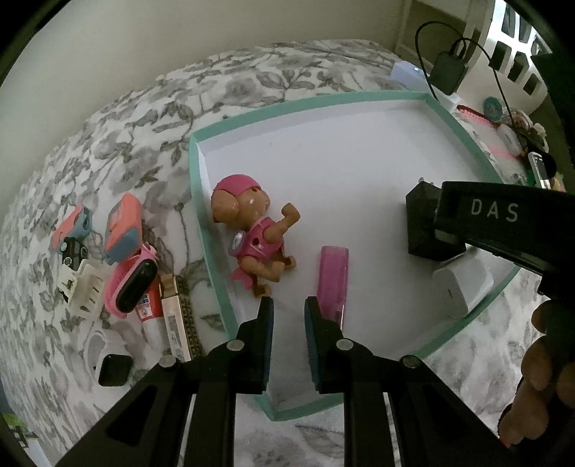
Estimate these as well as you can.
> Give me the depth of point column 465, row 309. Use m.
Depth: 0.110 m.
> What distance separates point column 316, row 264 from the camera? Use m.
About 0.152 m.
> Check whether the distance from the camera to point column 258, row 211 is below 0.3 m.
Yes
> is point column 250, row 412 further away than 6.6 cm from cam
Yes
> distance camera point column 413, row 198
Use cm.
It's roughly 14.3 cm from the lens.
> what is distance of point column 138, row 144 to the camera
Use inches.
Somewhere near 8.3 in.
